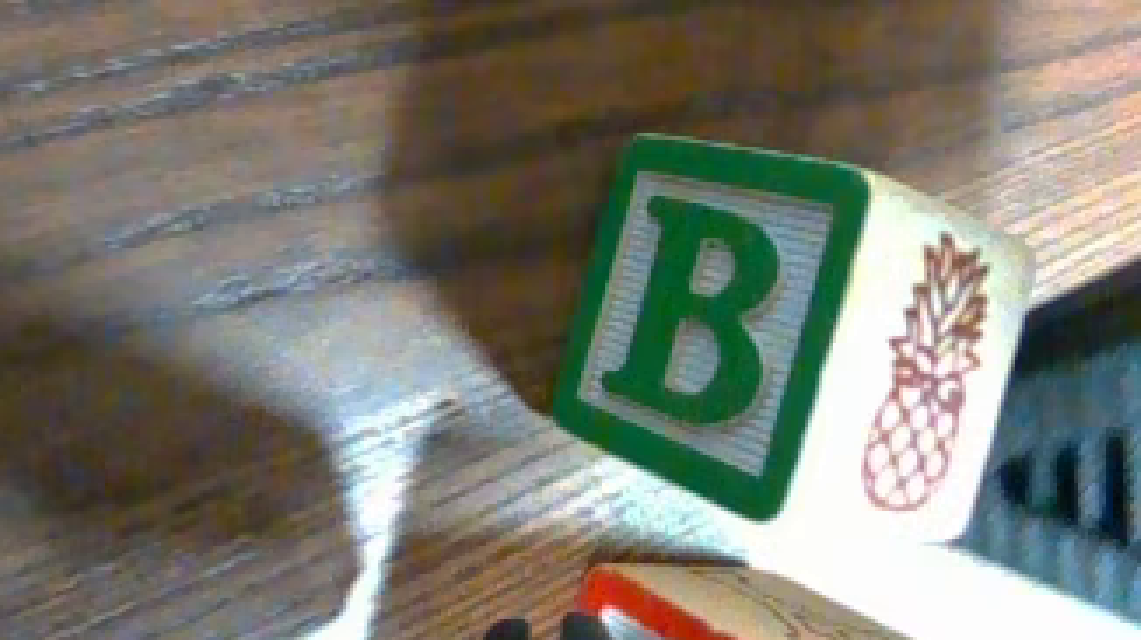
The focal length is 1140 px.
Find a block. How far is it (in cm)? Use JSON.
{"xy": [806, 302], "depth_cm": 9.3}
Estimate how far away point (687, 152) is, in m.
0.106
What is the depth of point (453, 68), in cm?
9.8
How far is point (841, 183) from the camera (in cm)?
9.3
